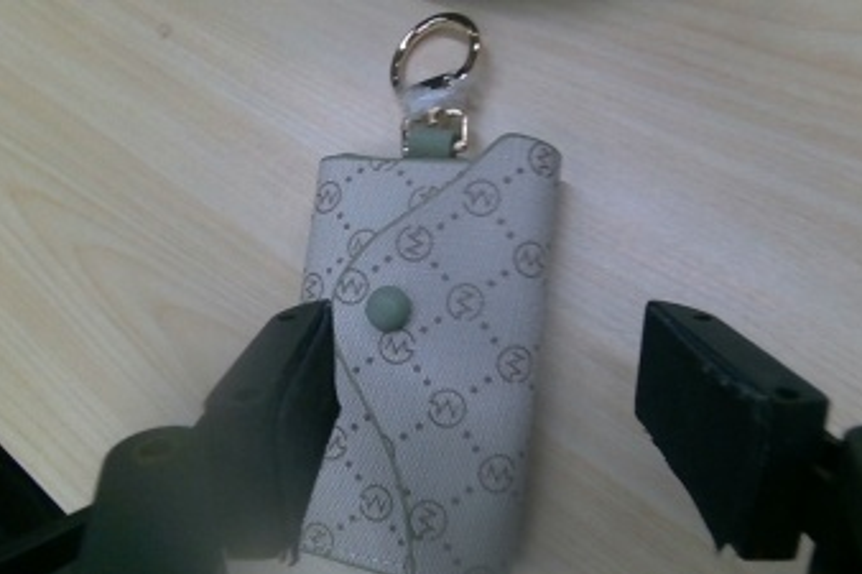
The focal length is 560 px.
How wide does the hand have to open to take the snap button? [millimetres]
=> Roughly 10 mm.
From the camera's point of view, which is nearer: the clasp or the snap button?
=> The snap button.
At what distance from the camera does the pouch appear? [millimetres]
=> Roughly 125 mm.
